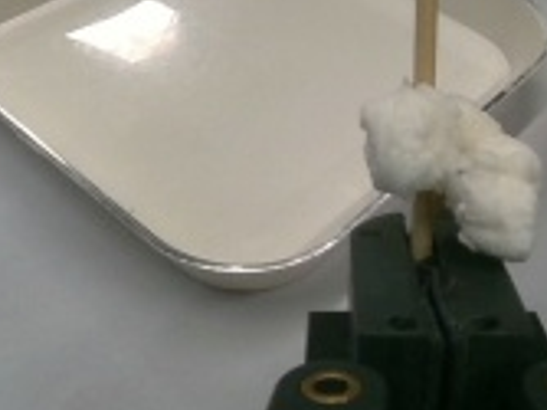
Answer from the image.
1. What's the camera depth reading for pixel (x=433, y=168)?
89 millimeters.
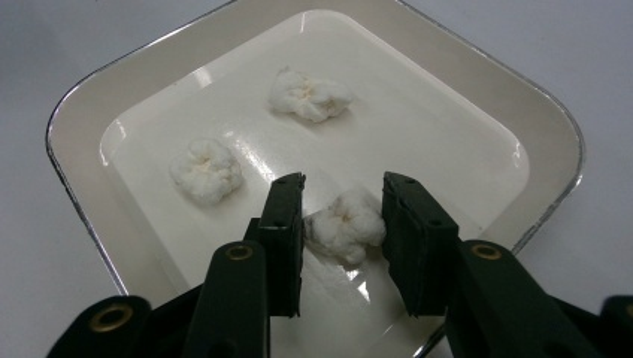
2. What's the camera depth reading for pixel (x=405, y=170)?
123 millimeters.
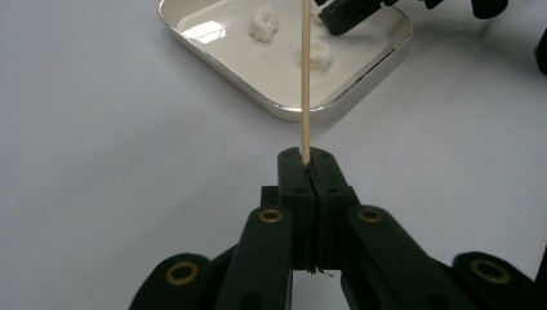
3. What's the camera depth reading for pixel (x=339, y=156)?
166 millimeters.
